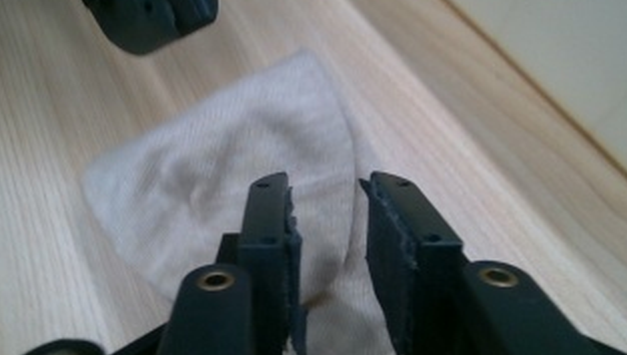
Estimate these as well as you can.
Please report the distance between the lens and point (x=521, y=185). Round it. 17 centimetres
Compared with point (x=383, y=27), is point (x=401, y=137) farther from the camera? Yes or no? no
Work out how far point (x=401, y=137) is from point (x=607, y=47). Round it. 8 centimetres
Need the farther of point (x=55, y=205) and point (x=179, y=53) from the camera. point (x=179, y=53)
